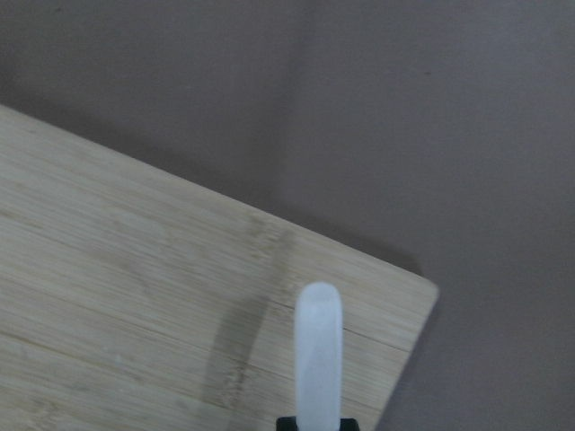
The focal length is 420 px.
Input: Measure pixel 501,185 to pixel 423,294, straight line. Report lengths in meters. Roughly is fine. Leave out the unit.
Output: 0.07
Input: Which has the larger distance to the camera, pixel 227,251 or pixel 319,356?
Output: pixel 227,251
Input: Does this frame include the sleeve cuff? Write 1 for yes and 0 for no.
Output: 0
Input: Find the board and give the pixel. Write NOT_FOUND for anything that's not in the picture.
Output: 134,296
